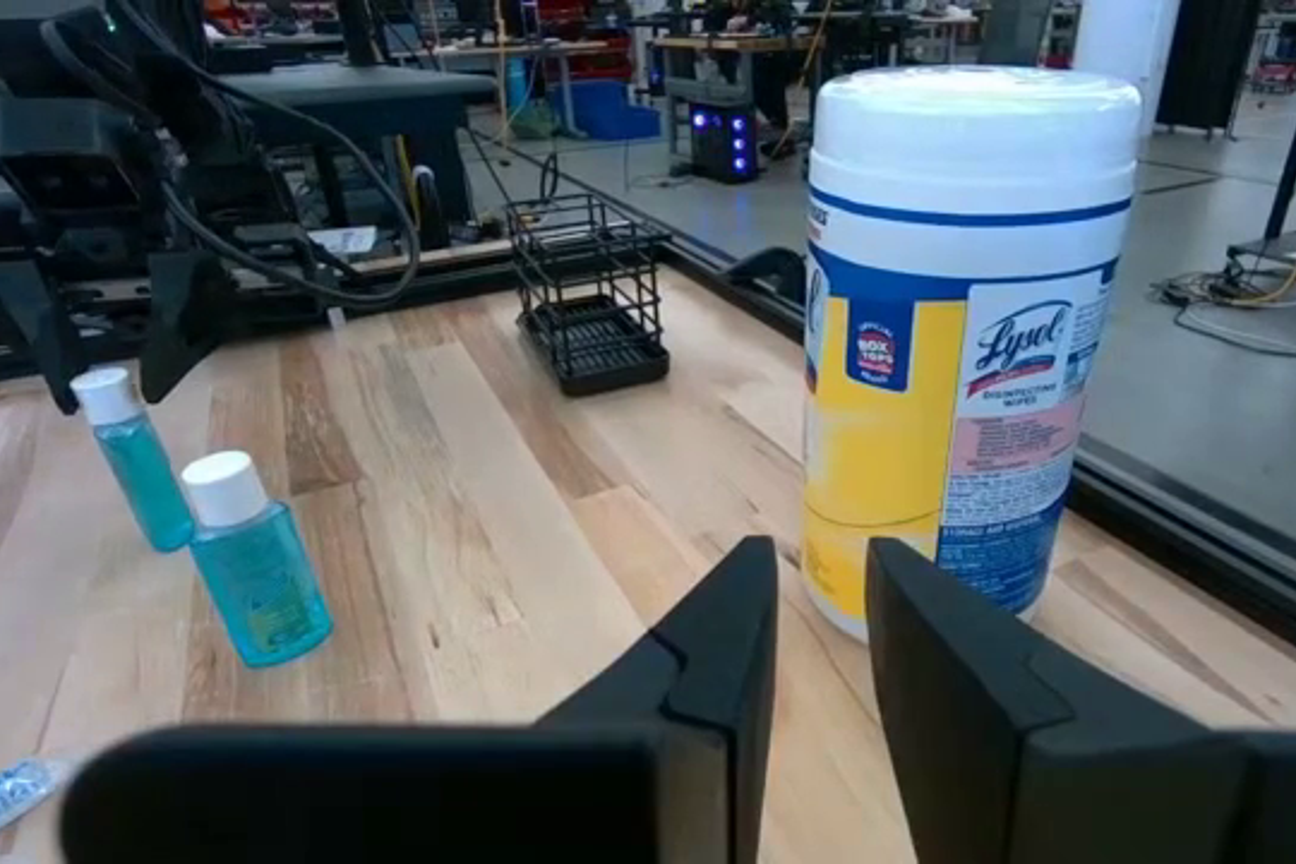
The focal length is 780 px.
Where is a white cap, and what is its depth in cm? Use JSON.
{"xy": [222, 478], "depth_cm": 28.0}
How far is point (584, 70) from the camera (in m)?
5.20
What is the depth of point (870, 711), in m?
0.29
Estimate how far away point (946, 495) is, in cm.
27.6
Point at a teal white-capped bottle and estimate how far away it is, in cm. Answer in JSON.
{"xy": [248, 543], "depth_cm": 29.3}
